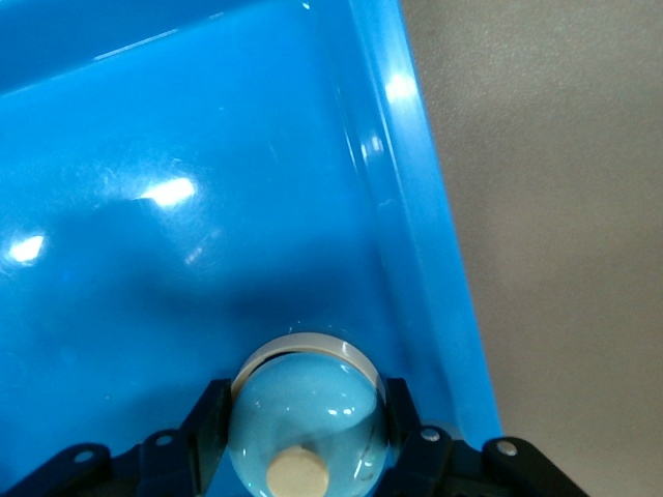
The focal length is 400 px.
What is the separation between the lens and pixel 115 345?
172 millimetres

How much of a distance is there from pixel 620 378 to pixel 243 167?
16.7 cm

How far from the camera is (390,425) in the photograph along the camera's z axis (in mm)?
138

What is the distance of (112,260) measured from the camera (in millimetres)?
164

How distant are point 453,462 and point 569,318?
81 mm

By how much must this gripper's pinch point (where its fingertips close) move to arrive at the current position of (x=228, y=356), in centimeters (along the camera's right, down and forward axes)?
(-3.3, -1.5, 0.4)

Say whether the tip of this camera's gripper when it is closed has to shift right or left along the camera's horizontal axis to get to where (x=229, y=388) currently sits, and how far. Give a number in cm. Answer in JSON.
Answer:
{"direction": "left", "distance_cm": 2.8}

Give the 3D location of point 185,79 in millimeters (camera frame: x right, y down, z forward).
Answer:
(-55, -63, 147)

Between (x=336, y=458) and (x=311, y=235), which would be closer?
(x=336, y=458)

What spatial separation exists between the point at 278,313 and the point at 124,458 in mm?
70

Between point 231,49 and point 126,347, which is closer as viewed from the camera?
point 231,49

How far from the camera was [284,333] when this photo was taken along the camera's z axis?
0.535ft

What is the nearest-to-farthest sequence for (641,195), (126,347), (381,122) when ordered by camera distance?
(381,122), (641,195), (126,347)

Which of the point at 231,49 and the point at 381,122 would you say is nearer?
the point at 381,122

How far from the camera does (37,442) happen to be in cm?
18.5

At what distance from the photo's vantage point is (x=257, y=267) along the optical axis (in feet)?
0.519

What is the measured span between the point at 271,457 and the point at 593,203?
141 mm

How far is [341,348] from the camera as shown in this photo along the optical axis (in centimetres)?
14.3

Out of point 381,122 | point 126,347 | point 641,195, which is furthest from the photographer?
point 126,347

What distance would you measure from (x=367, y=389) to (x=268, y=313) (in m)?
0.052

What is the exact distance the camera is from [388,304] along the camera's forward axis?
155 mm

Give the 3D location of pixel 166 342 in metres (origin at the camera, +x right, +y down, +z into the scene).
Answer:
(-0.071, 0.039, 0.169)

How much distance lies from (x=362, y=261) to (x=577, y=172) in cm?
8.4

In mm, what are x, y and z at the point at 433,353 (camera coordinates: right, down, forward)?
(32, 34, 130)

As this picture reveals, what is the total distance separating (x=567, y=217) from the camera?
14.7cm

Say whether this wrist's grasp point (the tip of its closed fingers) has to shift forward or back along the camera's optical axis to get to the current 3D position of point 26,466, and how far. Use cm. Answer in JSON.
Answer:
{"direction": "forward", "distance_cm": 2.4}

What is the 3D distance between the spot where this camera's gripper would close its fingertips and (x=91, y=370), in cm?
9.7
